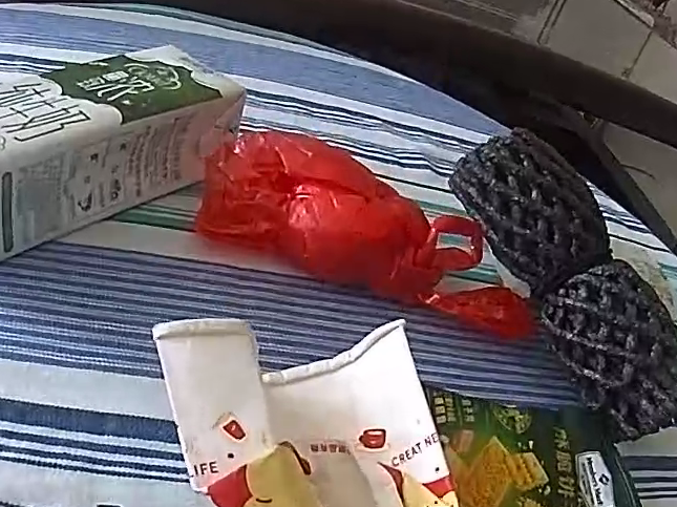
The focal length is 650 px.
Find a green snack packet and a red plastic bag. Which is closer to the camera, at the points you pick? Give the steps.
Green snack packet: at (541, 482), depth: about 17.1 cm
Red plastic bag: at (295, 197), depth: about 20.7 cm
Comparison: 17.1 < 20.7
Closer: green snack packet
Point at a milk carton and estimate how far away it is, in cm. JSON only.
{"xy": [16, 164], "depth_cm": 17.0}
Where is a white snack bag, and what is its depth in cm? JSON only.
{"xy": [354, 420], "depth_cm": 17.0}
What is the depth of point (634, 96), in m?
0.444
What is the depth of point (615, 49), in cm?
52.2
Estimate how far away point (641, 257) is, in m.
0.248
